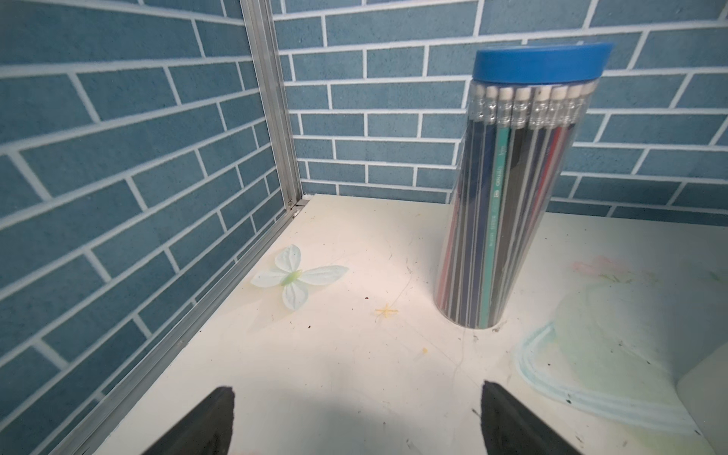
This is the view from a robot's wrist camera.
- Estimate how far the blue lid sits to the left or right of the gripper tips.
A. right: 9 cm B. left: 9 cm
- A
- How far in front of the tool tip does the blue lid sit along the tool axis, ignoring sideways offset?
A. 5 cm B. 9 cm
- B
